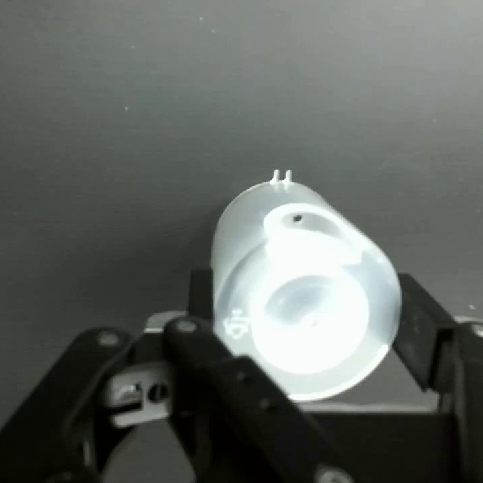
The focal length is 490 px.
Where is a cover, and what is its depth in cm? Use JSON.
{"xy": [311, 361], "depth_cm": 15.4}
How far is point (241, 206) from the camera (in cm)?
19.4
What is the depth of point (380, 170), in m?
0.21
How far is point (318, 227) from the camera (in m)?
0.16
